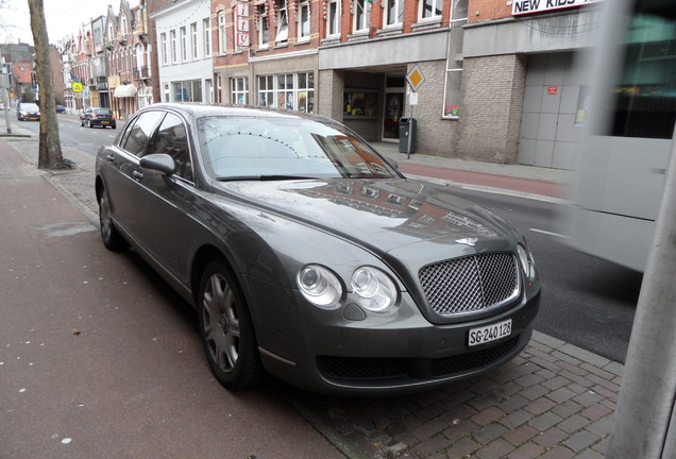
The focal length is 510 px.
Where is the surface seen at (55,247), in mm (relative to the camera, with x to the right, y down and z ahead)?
(-3449, 214, 6281)

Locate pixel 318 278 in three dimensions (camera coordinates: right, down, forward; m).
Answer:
(-0.10, 0.24, 2.53)

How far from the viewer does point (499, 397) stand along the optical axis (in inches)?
124

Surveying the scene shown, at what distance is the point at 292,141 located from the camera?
414 centimetres

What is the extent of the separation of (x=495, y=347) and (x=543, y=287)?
106 inches

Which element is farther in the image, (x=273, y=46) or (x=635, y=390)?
(x=273, y=46)

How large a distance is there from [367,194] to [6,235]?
5.74 m

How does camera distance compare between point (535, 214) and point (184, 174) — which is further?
point (535, 214)

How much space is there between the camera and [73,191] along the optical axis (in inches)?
404

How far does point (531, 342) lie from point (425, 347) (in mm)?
1760

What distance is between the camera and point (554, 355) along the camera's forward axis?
3746mm

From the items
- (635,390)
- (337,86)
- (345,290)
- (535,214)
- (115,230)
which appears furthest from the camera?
(337,86)

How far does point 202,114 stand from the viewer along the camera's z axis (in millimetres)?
4148

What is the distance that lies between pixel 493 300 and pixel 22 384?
2.90 m

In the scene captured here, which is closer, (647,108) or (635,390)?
(635,390)

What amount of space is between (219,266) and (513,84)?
1628 cm

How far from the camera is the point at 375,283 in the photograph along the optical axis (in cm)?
255

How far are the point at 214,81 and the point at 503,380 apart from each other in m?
38.4

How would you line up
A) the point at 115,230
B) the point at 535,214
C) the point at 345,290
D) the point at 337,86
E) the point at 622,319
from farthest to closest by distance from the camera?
the point at 337,86
the point at 535,214
the point at 115,230
the point at 622,319
the point at 345,290

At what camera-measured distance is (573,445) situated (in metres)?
2.71

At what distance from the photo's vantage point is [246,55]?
33438 millimetres

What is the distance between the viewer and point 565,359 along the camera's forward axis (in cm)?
369

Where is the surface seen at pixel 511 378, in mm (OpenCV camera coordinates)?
(1143, 982, 3381)
